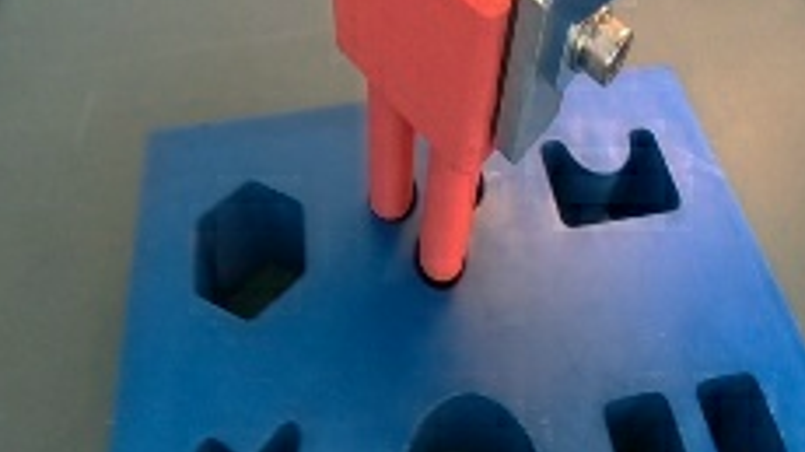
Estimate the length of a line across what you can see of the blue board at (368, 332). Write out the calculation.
Physical size ≈ 22.9 cm
Edge pixels: (127, 332), (796, 332)
Size in pixels = 796 − 127 = 669 px
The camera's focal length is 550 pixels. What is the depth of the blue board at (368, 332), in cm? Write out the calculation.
Depth = focal length × physical size ÷ size in pixels = 550 × 22.9 ÷ 669 = 18.8 cm
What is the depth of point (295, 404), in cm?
17.2
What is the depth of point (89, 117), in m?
0.29
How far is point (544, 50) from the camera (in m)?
0.11
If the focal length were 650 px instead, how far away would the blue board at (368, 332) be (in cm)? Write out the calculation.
Depth = focal length × physical size ÷ size in pixels = 650 × 22.9 ÷ 669 = 22.2 cm
